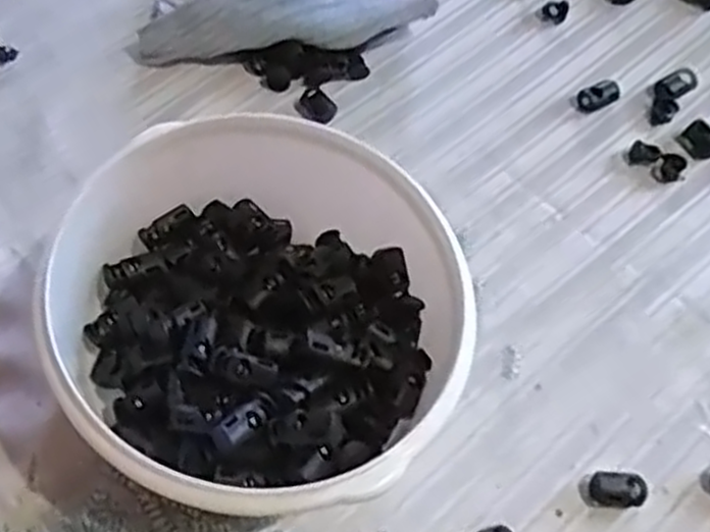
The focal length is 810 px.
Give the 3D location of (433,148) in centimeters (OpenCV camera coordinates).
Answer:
(3.9, -6.2, 44.9)

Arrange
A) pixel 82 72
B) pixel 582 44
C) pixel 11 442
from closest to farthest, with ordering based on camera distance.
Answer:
1. pixel 11 442
2. pixel 82 72
3. pixel 582 44

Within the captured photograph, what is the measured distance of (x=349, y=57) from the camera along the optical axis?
45.9cm

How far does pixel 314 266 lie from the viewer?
1.187 feet

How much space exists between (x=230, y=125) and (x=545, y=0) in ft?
0.84

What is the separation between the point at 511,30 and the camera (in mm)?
499

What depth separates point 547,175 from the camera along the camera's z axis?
45.0cm

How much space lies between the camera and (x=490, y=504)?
0.36 meters

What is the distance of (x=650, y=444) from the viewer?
0.39m

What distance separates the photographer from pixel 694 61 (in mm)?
504

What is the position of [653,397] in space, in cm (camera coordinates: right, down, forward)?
(13.0, 6.0, 39.9)

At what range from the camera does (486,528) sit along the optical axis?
0.36 m

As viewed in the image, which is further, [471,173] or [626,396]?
[471,173]

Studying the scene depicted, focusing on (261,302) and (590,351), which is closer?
(261,302)

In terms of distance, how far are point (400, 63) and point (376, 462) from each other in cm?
26.1

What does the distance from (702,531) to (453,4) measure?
305 millimetres

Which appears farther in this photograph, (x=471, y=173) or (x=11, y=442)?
(x=471, y=173)

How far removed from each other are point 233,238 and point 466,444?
0.14 metres

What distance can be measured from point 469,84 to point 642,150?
94mm

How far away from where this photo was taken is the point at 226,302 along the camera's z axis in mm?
341

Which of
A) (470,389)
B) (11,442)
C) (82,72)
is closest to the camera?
(11,442)

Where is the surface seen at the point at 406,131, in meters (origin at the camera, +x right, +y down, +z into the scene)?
(0.025, -0.072, 0.450)
